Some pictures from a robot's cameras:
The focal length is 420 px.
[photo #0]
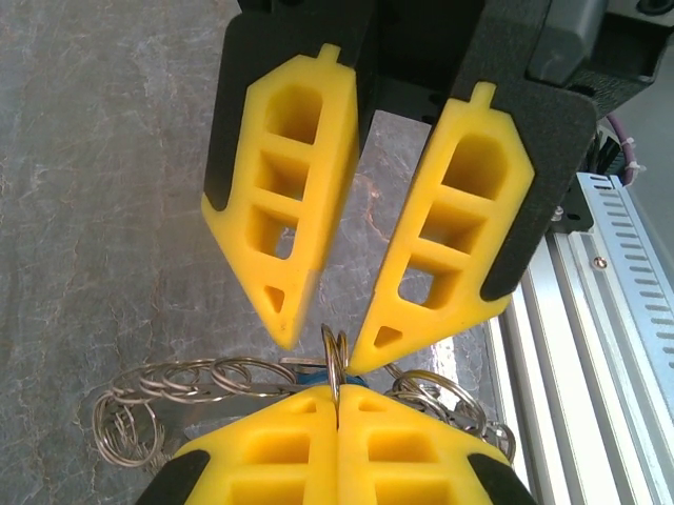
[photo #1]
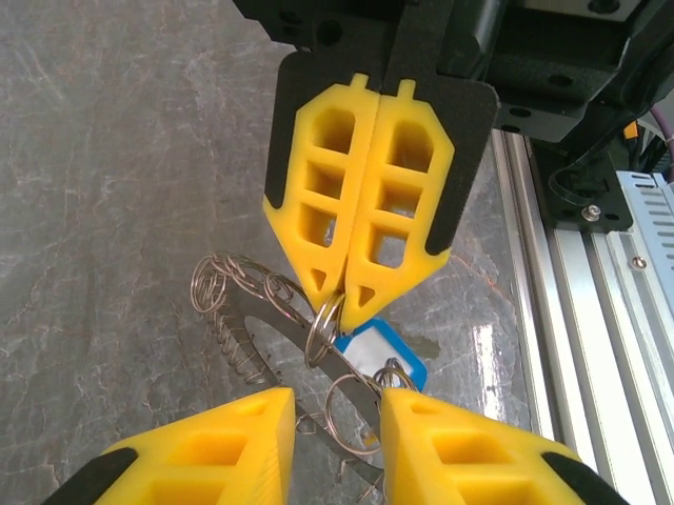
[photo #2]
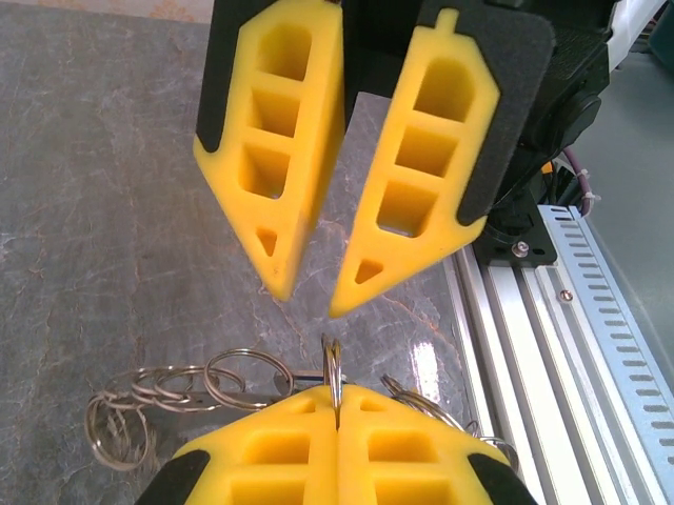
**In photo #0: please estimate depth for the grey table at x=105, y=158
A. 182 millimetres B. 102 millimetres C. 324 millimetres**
C

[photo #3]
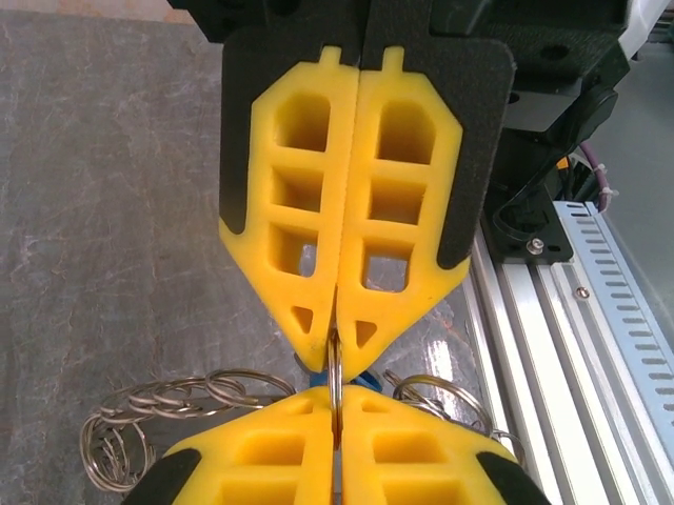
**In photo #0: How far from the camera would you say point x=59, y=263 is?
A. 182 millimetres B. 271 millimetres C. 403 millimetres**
B

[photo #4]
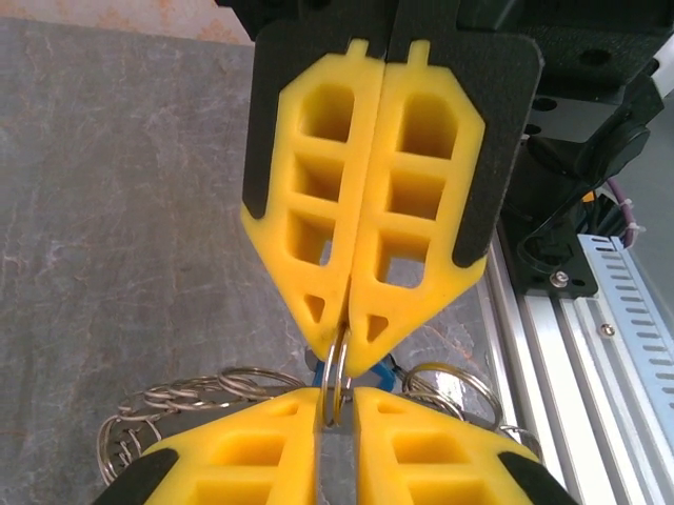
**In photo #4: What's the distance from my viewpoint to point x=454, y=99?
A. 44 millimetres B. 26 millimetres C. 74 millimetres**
C

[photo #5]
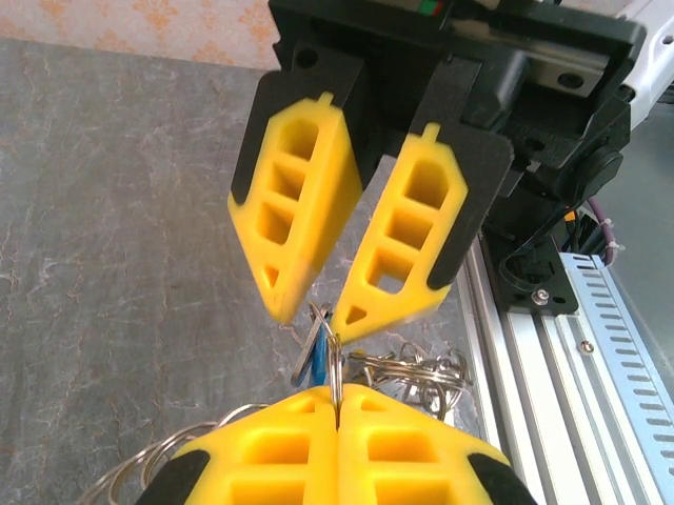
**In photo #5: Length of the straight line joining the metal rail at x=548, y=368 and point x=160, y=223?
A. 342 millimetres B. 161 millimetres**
A

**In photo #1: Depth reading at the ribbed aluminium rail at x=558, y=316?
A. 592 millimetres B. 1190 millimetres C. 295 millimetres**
C

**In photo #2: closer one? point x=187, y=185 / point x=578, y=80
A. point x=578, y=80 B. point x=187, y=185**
A

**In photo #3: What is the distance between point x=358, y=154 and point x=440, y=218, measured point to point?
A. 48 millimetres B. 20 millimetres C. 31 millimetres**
B

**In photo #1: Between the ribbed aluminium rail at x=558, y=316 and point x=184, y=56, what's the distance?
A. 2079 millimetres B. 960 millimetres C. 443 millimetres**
C

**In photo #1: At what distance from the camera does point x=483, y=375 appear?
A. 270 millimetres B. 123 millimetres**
A

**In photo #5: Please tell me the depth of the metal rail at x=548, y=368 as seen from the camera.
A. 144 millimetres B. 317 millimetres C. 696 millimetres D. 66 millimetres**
B

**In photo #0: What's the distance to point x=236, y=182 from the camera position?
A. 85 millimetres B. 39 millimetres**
A

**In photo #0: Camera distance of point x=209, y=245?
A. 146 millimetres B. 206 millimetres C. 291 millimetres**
C

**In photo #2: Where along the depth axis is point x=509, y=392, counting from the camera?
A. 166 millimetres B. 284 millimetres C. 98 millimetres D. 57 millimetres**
B

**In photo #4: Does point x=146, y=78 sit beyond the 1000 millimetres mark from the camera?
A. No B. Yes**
A

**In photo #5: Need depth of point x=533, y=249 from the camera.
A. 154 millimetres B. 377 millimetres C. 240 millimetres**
B

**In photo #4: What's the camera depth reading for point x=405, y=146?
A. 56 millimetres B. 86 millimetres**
B

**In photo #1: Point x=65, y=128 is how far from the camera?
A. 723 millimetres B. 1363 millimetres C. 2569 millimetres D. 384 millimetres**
D

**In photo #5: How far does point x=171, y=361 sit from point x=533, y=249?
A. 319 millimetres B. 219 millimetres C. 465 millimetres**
A

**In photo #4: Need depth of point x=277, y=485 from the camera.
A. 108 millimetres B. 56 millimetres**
B

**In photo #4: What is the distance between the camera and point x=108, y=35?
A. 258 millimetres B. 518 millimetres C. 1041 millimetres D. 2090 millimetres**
B

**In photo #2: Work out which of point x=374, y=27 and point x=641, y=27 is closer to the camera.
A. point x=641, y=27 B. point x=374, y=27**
B

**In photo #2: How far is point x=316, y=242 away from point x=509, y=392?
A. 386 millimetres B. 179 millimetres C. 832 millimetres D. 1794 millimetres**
B

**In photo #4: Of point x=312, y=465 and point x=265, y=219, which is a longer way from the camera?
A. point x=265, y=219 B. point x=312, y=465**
A

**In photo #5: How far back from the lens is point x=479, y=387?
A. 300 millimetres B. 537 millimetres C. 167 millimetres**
A

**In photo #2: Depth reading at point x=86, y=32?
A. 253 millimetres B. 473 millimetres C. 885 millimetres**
B

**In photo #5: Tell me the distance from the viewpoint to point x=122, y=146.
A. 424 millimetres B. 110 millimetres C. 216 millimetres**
A

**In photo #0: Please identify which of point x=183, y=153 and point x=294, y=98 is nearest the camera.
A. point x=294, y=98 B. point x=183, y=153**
A

